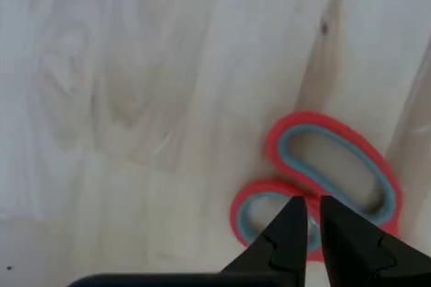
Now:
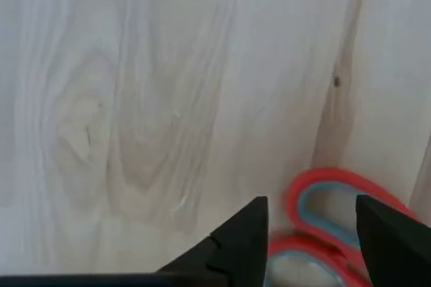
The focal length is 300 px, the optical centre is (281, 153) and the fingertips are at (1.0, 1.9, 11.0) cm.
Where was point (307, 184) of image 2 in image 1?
[289, 127]
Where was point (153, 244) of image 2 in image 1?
[136, 183]
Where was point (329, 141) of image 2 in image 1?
[313, 87]
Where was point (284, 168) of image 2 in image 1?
[266, 109]
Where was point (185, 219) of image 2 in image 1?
[167, 158]
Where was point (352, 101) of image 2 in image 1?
[337, 51]
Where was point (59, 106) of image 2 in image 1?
[42, 34]
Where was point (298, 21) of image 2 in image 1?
out of view
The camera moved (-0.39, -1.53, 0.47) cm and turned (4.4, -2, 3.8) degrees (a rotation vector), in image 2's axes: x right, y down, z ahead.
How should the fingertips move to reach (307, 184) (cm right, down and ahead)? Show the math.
Same point in image 1: (289, 127)
Lens distortion: small
Without the rotation = (289, 127) rotated by (-4.4, 2, -3.8) degrees = (298, 149)
Parallax in y = 149 − 184 = -35 px
Pixels from centre = 149 − 153 = -4 px
Depth = (focal length × move down − pixels from centre × move ahead) ÷ parallax = (300 × (-1.53) − (-4) × 0.47) ÷ (-35) = (-459 − (-1.88)) ÷ (-35) = -457.12 ÷ (-35) = 13.1 cm
Right of the camera = (x − centre x) × depth ÷ focal length = (307 − 281) × 13.1 ÷ 300 = 1.1 cm
Down from the camera = (y − centre y) × depth ÷ focal length = (184 − 153) × 13.1 ÷ 300 = 1.4 cm
Offset = (right, down, depth) − fingertips = (1.1, 1.4, 13.1) − (1.0, 1.9, 11.0) = (0.1, -0.5, 2.1) cm
Would the fingertips close on that exact spot? no
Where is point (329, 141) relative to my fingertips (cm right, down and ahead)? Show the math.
Same point in image 1: (313, 87)
Lens distortion: small
Without the rotation = (313, 87) rotated by (-4.4, 2, -3.8) degrees = (319, 108)
Parallax in y = 108 − 141 = -33 px
Pixels from centre = 108 − 153 = -45 px
Depth = (focal length × move down − pixels from centre × move ahead) ÷ parallax = (300 × (-1.53) − (-45) × 0.47) ÷ (-33) = (-459 − (-21.15)) ÷ (-33) = -437.85 ÷ (-33) = 13.3 cm
Right of the camera = (x − centre x) × depth ÷ focal length = (329 − 281) × 13.3 ÷ 300 = 2.1 cm
Down from the camera = (y − centre y) × depth ÷ focal length = (141 − 153) × 13.3 ÷ 300 = -0.5 cm
Offset = (right, down, depth) − fingertips = (2.1, -0.5, 13.3) − (1.0, 1.9, 11.0) = (1.1, -2.4, 2.3) cm
Would the fingertips close on that exact spot? no
